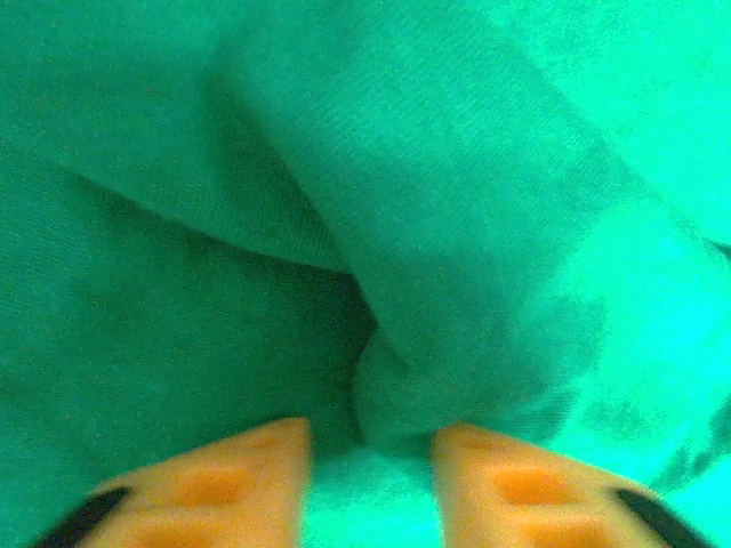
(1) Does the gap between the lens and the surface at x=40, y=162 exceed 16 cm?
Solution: no
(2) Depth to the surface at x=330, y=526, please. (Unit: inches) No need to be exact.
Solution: about 4 in
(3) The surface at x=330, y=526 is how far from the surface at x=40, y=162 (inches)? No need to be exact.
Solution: about 4 in
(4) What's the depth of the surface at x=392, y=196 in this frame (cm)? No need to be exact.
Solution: about 7 cm
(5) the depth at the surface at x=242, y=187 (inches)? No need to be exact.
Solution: about 3 in
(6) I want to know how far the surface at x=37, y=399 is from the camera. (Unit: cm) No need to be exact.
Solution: about 9 cm
